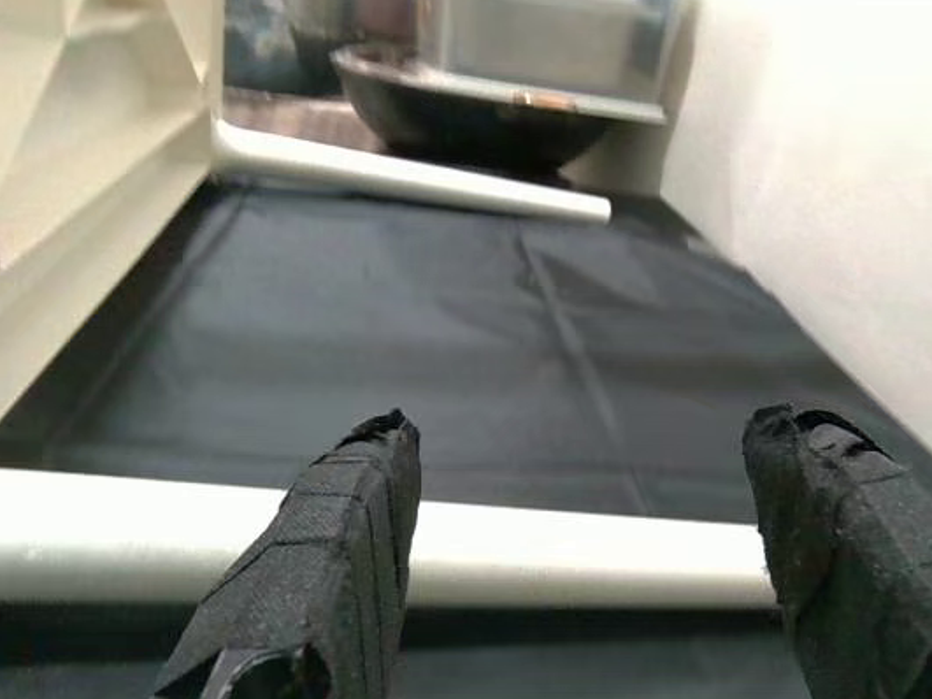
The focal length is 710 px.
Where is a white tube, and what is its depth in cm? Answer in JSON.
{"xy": [241, 150], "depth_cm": 65.3}
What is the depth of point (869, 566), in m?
0.070
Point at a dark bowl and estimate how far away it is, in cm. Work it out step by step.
Pixel: (427, 123)
Endpoints: (343, 81), (570, 159)
Apparent size = sqrt((570 - 343)^2 + (159 - 81)^2) = 240 px
Real size ≈ 30.5 cm
Depth = focal length * real size / apparent size = 710 * 30.5 / 240 = 90.2 cm
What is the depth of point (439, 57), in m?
0.811
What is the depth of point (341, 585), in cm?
6.7
